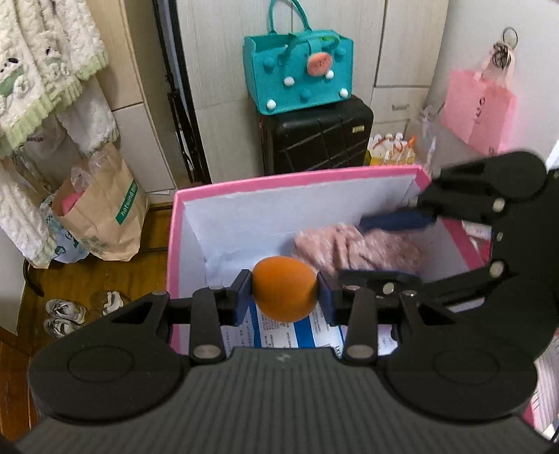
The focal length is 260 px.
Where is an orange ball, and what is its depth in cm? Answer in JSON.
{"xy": [284, 284], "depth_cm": 14.3}
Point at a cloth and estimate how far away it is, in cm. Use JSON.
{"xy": [336, 248], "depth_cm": 18.6}
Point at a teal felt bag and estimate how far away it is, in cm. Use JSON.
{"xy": [292, 71], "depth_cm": 60.6}
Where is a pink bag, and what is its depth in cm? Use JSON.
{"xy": [480, 106], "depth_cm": 68.1}
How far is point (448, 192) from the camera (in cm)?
14.1
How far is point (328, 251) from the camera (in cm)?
18.8
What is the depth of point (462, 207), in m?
0.127
